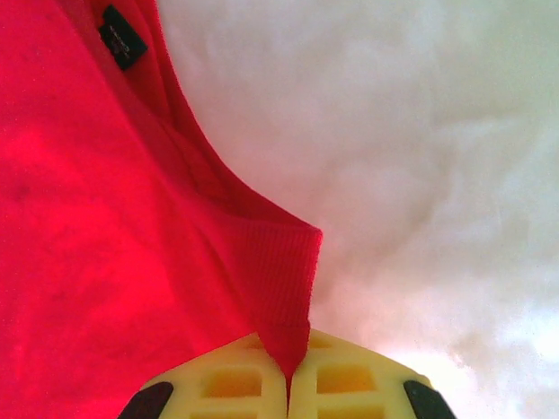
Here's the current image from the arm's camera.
depth to the inside-out t-shirt at (84, 216): 14.8 cm.
distant one of point (408, 135), point (244, 381): Point (408, 135).
true distance the inside-out t-shirt at (84, 216) to the small dark label at (122, 35): 7.4 cm.
depth to the small dark label at (122, 35): 12.2 cm.
closer one (point (413, 195), point (217, 307)): Point (413, 195).
camera-to-pale table at (425, 171) distance: 10.5 cm.
